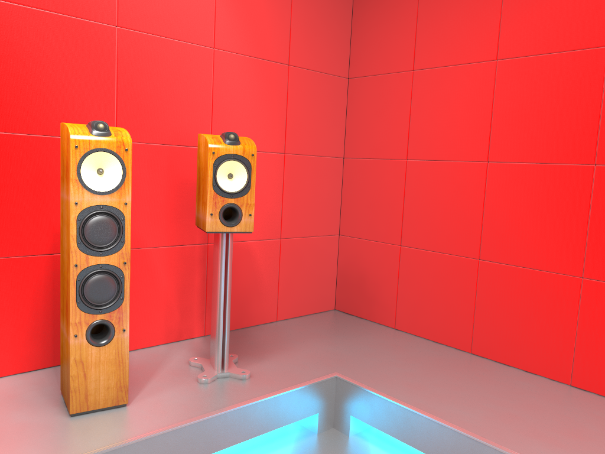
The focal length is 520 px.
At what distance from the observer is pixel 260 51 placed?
9.32ft

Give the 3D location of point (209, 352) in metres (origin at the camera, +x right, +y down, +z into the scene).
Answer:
(-0.46, 0.62, 2.57)

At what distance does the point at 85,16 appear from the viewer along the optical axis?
7.28 feet

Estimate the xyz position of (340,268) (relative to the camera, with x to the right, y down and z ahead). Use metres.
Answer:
(0.25, 0.27, 3.43)

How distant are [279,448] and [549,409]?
112cm

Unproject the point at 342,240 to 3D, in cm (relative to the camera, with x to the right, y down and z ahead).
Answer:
(26, 9, 341)

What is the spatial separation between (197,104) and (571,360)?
214 cm

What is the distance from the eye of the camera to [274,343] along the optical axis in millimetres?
2761

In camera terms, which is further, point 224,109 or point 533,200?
point 224,109

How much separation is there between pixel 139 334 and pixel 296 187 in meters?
1.22

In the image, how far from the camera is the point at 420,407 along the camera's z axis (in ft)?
6.86

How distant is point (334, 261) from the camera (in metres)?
3.43

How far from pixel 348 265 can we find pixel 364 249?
18 cm

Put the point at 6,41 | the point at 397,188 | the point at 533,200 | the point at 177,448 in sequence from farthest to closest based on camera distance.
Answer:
the point at 397,188, the point at 533,200, the point at 6,41, the point at 177,448

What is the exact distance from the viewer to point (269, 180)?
2988 millimetres

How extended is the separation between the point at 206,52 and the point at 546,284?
1991 mm

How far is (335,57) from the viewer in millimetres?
3225

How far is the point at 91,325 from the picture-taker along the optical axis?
1.86 meters

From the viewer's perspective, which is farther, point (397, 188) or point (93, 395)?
point (397, 188)

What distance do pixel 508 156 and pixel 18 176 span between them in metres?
2.21

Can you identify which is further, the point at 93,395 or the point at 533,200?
the point at 533,200

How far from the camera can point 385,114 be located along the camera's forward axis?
3112mm

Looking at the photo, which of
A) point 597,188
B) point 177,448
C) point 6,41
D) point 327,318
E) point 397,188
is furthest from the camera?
point 327,318
